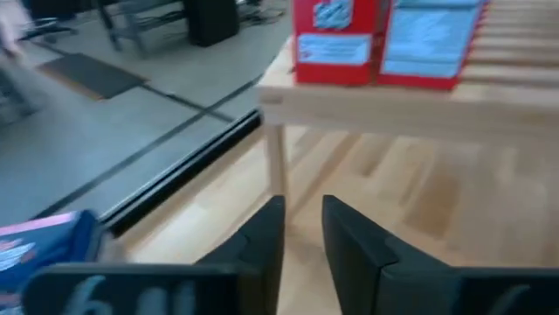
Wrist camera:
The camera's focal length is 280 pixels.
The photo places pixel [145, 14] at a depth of 3316mm.
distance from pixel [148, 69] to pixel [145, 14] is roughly 984mm
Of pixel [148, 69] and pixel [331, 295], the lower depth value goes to pixel [331, 295].
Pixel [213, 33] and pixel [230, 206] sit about 3249mm from each other.
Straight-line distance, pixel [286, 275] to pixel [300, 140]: 198mm.
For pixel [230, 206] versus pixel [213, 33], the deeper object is pixel [213, 33].
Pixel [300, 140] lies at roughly 400mm from the camera.
